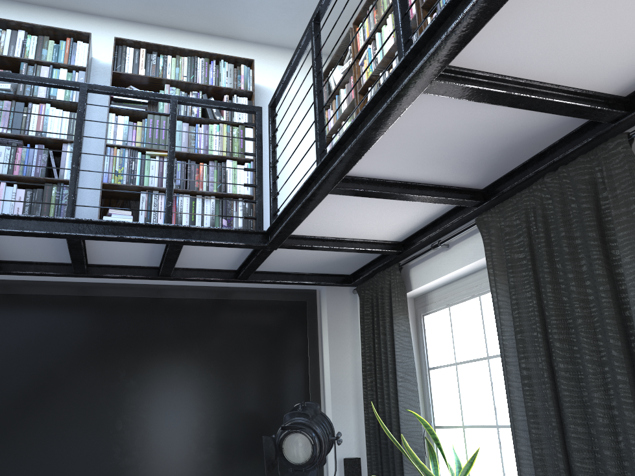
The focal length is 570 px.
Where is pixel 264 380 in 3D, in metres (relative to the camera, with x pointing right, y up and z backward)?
(-0.38, -1.02, -4.16)

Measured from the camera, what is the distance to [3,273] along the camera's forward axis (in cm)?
366

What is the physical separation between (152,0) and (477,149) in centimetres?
308

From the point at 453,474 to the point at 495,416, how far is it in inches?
17.7

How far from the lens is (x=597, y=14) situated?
159 centimetres

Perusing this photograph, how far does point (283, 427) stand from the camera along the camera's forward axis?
306cm

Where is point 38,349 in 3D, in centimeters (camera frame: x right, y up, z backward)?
(-180, -72, -375)

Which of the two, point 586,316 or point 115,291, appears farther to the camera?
point 115,291

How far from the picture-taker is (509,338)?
2.52m

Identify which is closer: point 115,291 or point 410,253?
point 410,253

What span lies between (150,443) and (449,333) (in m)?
2.05

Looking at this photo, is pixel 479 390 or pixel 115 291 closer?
pixel 479 390

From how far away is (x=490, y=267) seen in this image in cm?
271

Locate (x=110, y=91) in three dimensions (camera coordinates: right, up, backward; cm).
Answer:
(-120, 85, -332)

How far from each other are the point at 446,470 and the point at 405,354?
2.30 feet

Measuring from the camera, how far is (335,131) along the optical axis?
4.43m

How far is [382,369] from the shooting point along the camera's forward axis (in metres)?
3.74

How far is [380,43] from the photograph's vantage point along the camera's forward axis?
3.67 meters

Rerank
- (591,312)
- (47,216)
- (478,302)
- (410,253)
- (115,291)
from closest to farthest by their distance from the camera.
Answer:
(591,312), (47,216), (478,302), (410,253), (115,291)

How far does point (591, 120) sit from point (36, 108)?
3.39m

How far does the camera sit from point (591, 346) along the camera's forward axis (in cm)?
208

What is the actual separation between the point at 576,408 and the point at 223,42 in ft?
12.7

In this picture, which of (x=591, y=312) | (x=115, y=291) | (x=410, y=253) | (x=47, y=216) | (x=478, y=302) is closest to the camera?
(x=591, y=312)
